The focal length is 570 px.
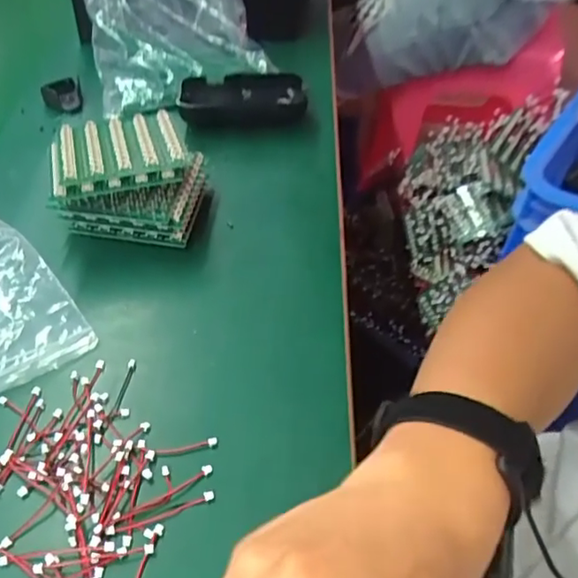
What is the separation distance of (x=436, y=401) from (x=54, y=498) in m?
0.197

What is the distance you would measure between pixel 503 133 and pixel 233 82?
43.2 cm

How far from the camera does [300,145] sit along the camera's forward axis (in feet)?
1.678

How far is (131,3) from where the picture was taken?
1.825 ft

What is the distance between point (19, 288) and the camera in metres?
0.376

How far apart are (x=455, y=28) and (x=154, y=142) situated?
0.945m

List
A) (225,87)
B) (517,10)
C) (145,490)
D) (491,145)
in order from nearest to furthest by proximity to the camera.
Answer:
(145,490) < (225,87) < (491,145) < (517,10)

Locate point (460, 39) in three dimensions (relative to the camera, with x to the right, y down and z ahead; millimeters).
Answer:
(312, -464, 1178)

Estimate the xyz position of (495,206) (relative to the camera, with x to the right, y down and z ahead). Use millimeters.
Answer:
(278, -110, 849)

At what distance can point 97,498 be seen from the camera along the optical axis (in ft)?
0.924

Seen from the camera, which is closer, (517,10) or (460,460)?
(460,460)

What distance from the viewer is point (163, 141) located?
0.408 metres

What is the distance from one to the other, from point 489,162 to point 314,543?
765 millimetres

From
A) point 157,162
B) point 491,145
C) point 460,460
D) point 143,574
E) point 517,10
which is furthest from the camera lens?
point 517,10

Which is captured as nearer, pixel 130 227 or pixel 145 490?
pixel 145 490

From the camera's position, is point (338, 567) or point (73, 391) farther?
point (73, 391)

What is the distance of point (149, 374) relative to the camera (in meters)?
0.339

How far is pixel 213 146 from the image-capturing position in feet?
1.671

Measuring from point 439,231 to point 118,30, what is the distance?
53.0 cm

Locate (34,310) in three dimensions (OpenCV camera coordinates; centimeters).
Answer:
(-16.9, 1.4, 36.0)

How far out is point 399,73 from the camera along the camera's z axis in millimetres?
1187

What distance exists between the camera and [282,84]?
54.1cm

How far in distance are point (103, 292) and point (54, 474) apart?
0.445 ft
